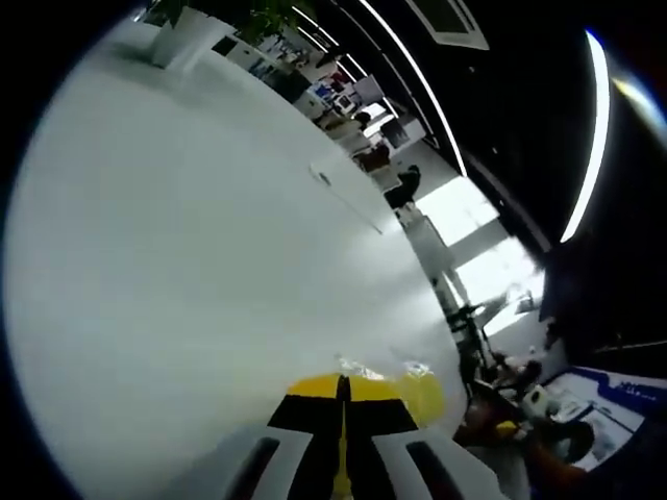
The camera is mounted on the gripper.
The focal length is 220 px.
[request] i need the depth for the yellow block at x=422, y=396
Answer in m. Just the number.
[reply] 0.22
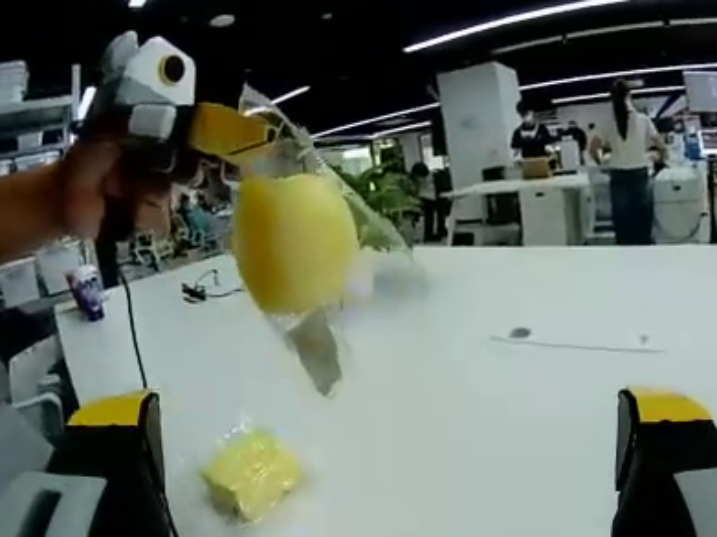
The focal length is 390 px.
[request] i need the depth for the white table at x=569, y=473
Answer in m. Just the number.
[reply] 0.29
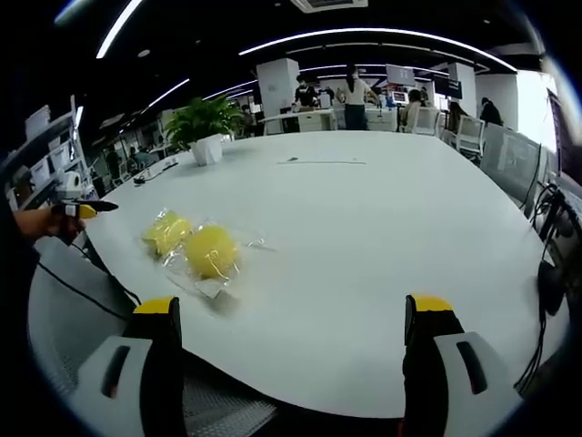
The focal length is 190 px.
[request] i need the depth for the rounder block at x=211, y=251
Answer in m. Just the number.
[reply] 0.23
